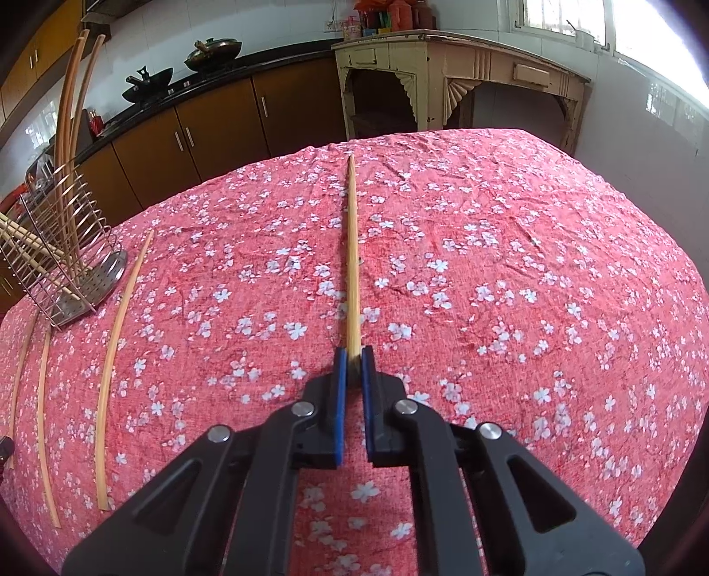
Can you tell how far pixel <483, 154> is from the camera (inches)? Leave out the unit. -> 11.1
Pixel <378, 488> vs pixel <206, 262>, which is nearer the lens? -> pixel <378, 488>
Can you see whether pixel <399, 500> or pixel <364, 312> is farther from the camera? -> pixel <364, 312>
